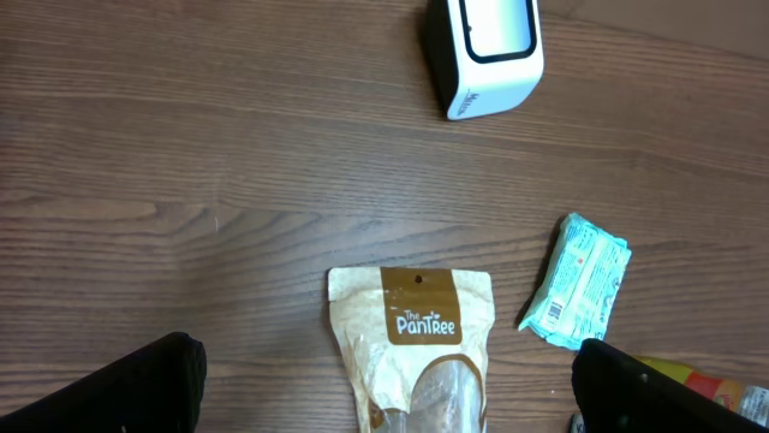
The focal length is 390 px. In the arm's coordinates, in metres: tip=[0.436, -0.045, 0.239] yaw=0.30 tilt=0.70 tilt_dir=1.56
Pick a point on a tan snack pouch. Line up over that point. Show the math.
Tan snack pouch: at (412, 314)
Going straight down, the gripper lands at: (311, 315)
Error right in the image ≈ 0.078 m
Error up in the image ≈ 0.002 m
Image right, in the arm's axes = (cos(yaw), sin(yaw)) = (cos(0.30), sin(0.30)) = (0.955, 0.296)
Image up, in the arm's axes = (-sin(yaw), cos(yaw)) = (-0.296, 0.955)
Move = error right × image right + error up × image up = 0.078 × (0.955, 0.296) + 0.002 × (-0.296, 0.955) = (0.074, 0.025) m
Goal = tip + move = (0.436, -0.045) + (0.074, 0.025) = (0.510, -0.020) m
Distance to move = √(0.074² + 0.025²) = 0.078 m
Lined up before the move (within 0.02 m)? 0.078 ≥ 0.02, so no
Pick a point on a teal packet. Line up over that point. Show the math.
Teal packet: at (570, 310)
Going straight down, the gripper lands at: (311, 315)
Error right in the image ≈ 0.233 m
Error up in the image ≈ 0.004 m
Image right, in the arm's axes = (cos(yaw), sin(yaw)) = (cos(0.30), sin(0.30)) = (0.955, 0.296)
Image up, in the arm's axes = (-sin(yaw), cos(yaw)) = (-0.296, 0.955)
Move = error right × image right + error up × image up = 0.233 × (0.955, 0.296) + 0.004 × (-0.296, 0.955) = (0.221, 0.073) m
Goal = tip + move = (0.436, -0.045) + (0.221, 0.073) = (0.657, 0.028) m
Distance to move = √(0.221² + 0.073²) = 0.233 m
Lined up before the move (within 0.02 m)? 0.233 ≥ 0.02, so no
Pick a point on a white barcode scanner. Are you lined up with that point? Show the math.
White barcode scanner: at (482, 42)
Going straight down, the gripper lands at: (311, 315)
Error right in the image ≈ 0.128 m
Error up in the image ≈ 0.228 m
Image right, in the arm's axes = (cos(yaw), sin(yaw)) = (cos(0.30), sin(0.30)) = (0.955, 0.296)
Image up, in the arm's axes = (-sin(yaw), cos(yaw)) = (-0.296, 0.955)
Move = error right × image right + error up × image up = 0.128 × (0.955, 0.296) + 0.228 × (-0.296, 0.955) = (0.055, 0.256) m
Goal = tip + move = (0.436, -0.045) + (0.055, 0.256) = (0.491, 0.211) m
Distance to move = √(0.055² + 0.256²) = 0.262 m
Lined up (within 0.02 m)? 0.262 ≥ 0.02, so no
